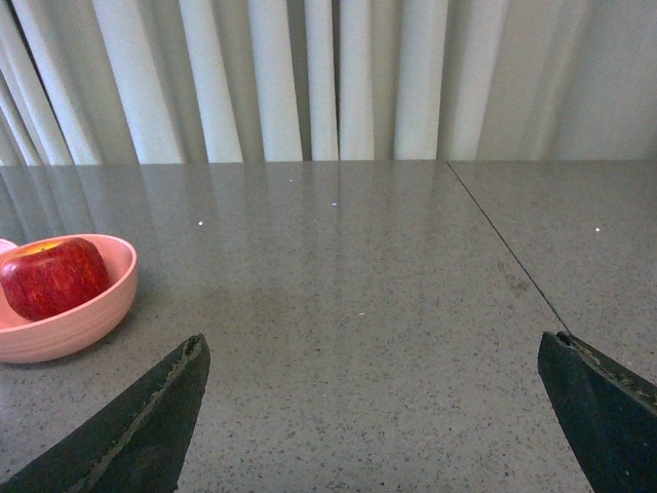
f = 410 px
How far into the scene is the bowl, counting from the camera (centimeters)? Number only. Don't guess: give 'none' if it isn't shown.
28.0
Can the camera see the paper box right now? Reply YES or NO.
NO
